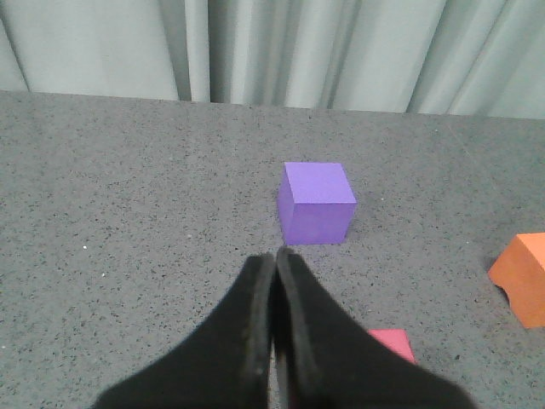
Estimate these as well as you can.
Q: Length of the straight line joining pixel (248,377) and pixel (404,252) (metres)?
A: 0.399 metres
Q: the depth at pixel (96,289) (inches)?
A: 14.2 inches
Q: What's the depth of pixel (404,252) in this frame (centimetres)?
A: 43.5 centimetres
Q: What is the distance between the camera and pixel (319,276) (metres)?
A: 0.399 metres
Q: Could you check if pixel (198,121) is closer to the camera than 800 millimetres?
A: yes
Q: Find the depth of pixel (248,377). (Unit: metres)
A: 0.063 metres
